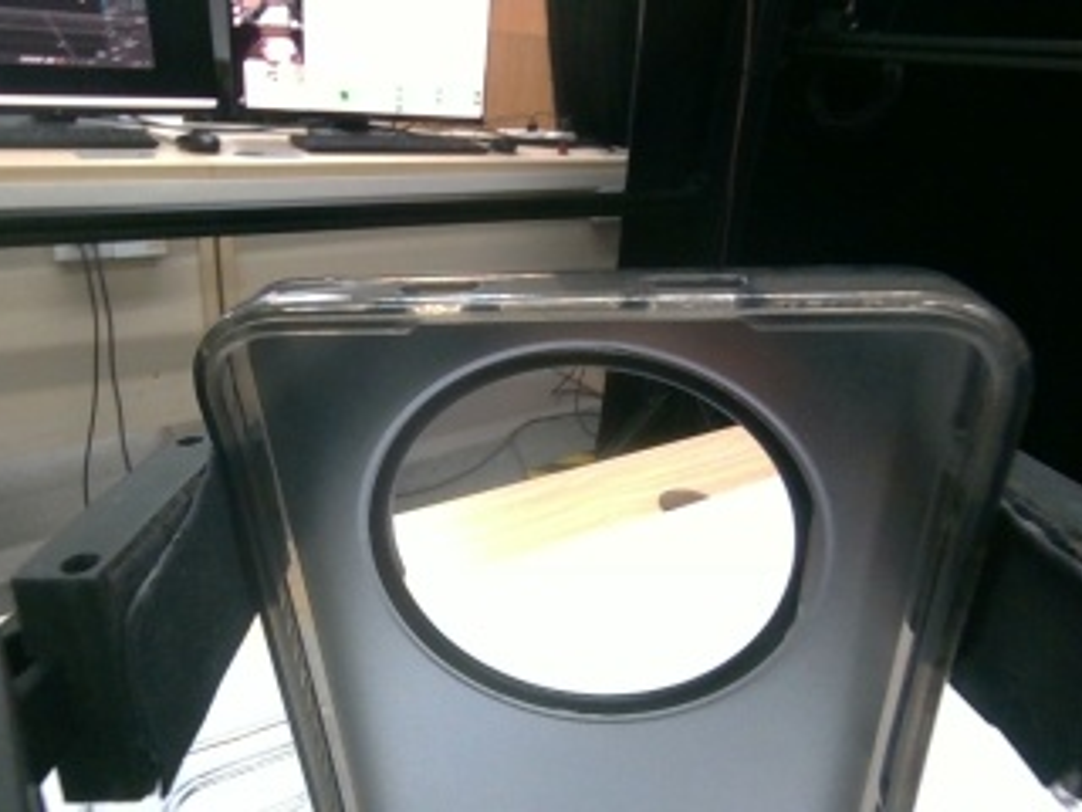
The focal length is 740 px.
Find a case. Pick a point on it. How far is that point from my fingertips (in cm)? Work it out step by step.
Where the fingertips would meet: at (563, 454), depth ≈ 11.4 cm
Case: at (860, 363), depth ≈ 7.0 cm
Ahead = object depth − fingertip depth = 7.0 − 11.4 = -4.4 cm
Right of the fingertips ≈ 2.5 cm
Down from the fingertips ≈ -1.2 cm
Straight-line distance = √(ahead² + right² + down²) = √((-4.4)² + 2.5² + (-1.2)²) = 5.2 cm
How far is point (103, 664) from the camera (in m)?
0.06
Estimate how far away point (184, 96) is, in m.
1.52
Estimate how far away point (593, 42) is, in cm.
209.1
